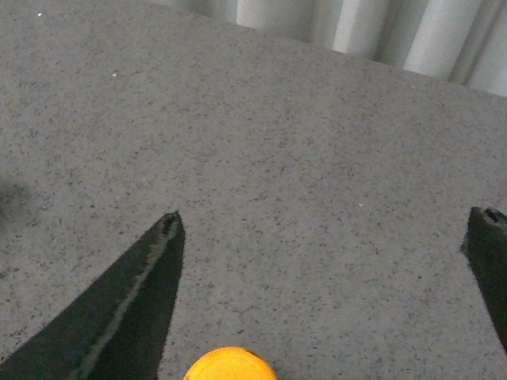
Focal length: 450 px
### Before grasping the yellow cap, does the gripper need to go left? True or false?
True

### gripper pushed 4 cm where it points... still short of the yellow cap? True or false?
False

